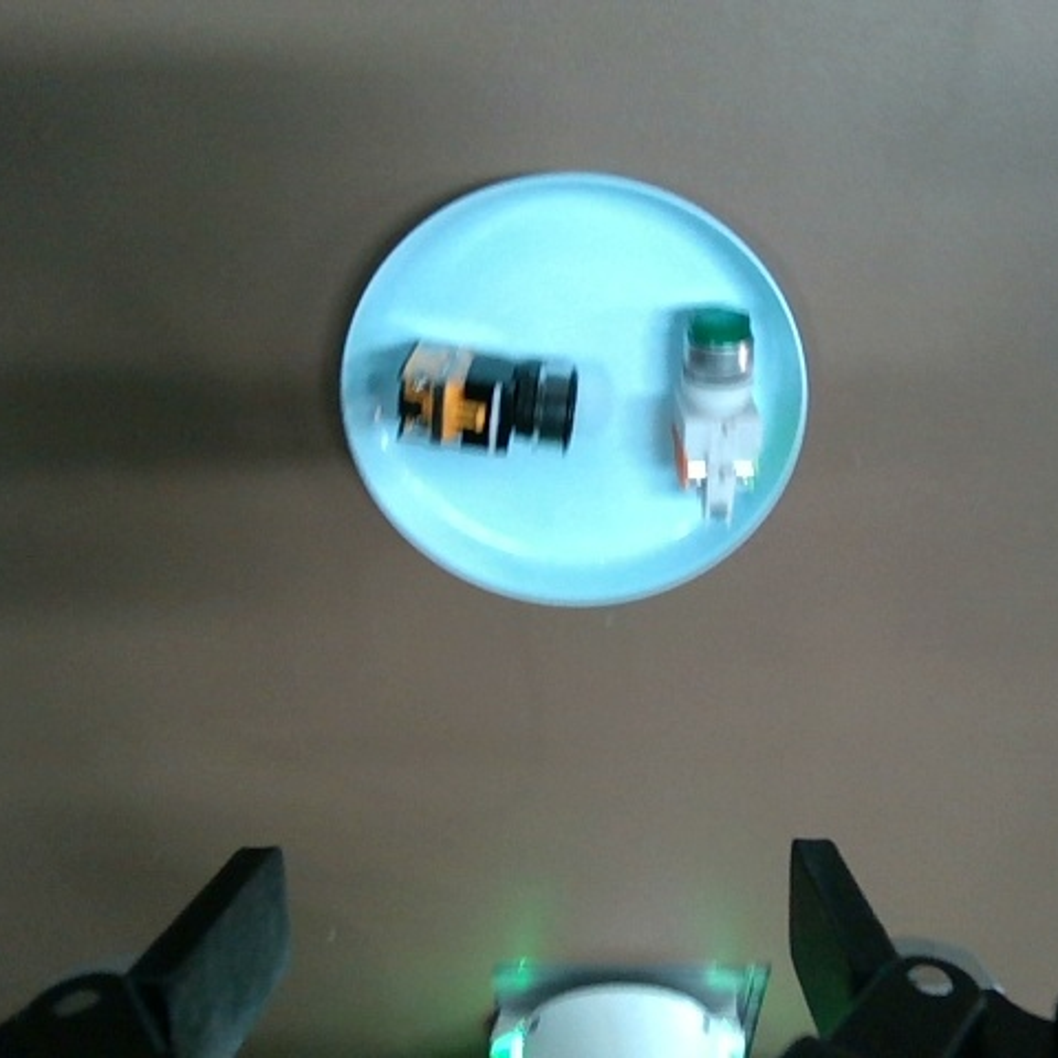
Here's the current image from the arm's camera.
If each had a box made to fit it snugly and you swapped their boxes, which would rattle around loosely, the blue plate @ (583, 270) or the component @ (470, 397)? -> the component
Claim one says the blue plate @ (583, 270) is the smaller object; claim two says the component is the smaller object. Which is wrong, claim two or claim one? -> claim one
